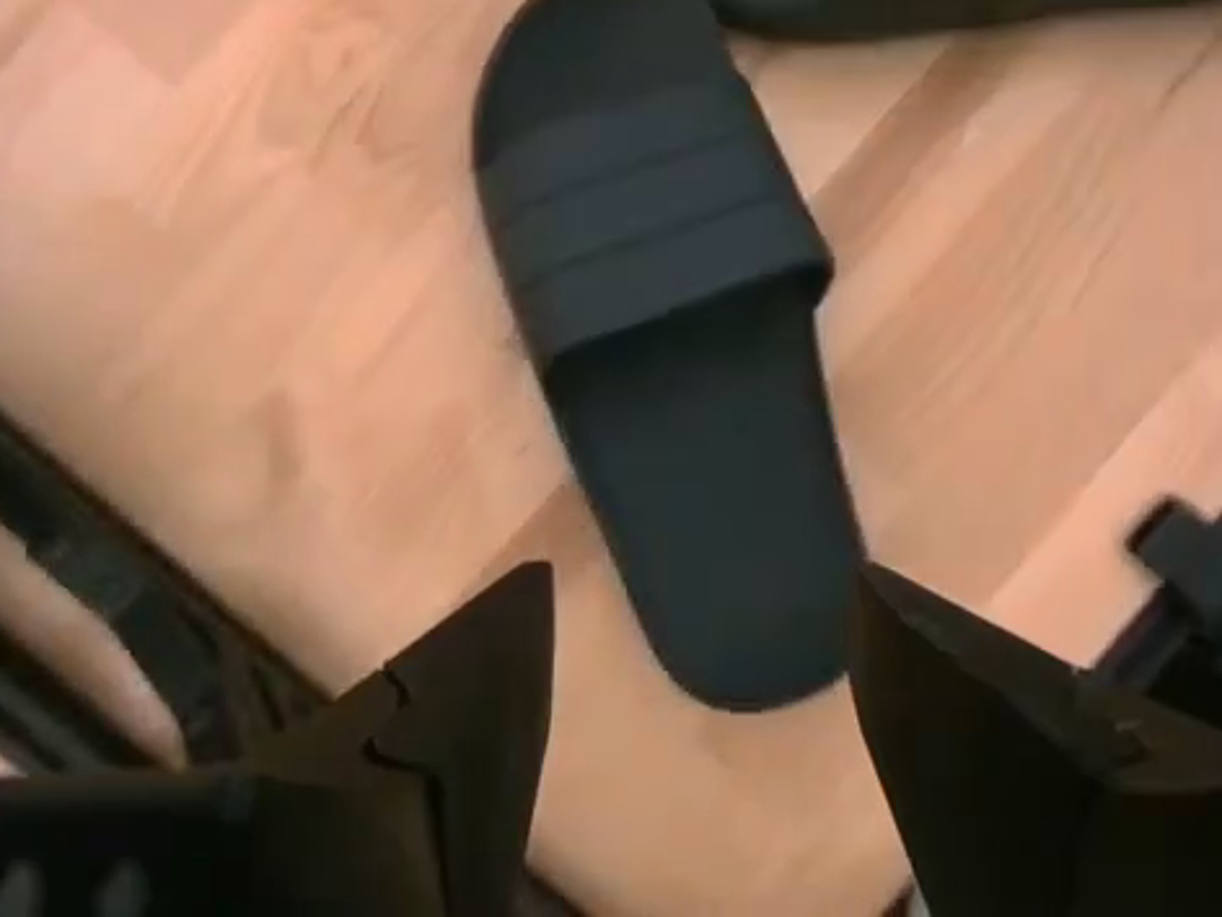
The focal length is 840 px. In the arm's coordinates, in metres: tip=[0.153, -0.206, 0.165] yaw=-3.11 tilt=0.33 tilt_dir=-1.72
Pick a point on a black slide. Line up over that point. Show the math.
Black slide: pixel (664, 257)
Going straight down, the gripper lands at: (637, 511)
Error right in the picture ≈ 0.005 m
Error up in the picture ≈ 0.071 m
Picture right, in the arm's axes = (cos(yaw), sin(yaw)) = (cos(-3.11), sin(-3.11)) = (-1.000, -0.032)
Picture up, in the arm's axes = (-sin(yaw), cos(yaw)) = (0.032, -1.000)
Move = error right × picture right + error up × picture up = 0.005 × (-1.000, -0.032) + 0.071 × (0.032, -1.000) = (-0.003, -0.071) m
Target = tip + move = (0.153, -0.206) + (-0.003, -0.071) = (0.150, -0.277) m
Distance to move = √((-0.003)² + (-0.071)²) = 0.071 m
Lined up before the move (within 0.02 m)? 0.071 ≥ 0.02, so no
